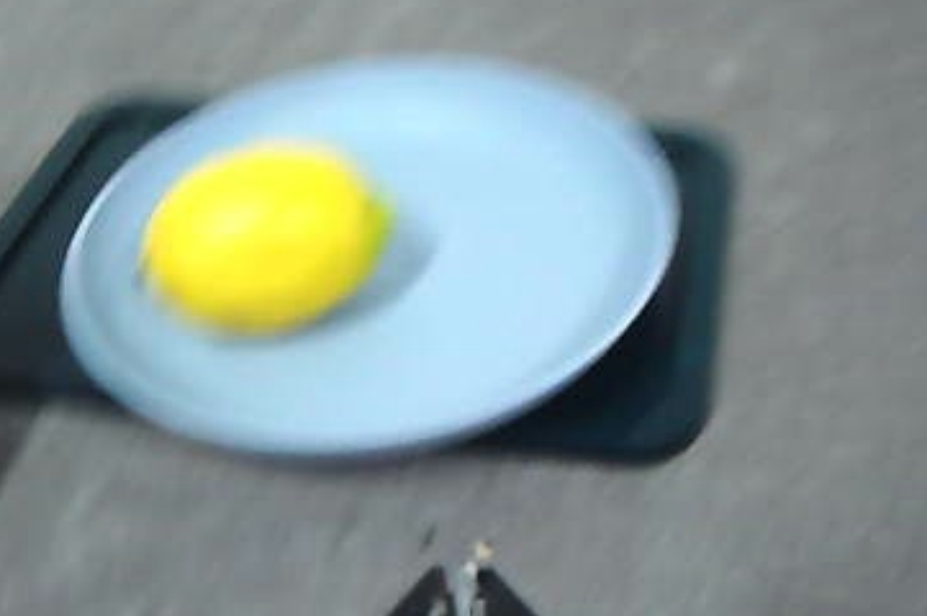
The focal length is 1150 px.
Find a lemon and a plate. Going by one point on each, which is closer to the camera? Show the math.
Lemon: at (255, 237), depth ≈ 34.9 cm
Plate: at (519, 252), depth ≈ 40.2 cm
Compare the depths: 34.9 < 40.2
Answer: lemon
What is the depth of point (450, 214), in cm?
42.1
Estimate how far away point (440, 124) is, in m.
0.45
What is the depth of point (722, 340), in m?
0.38
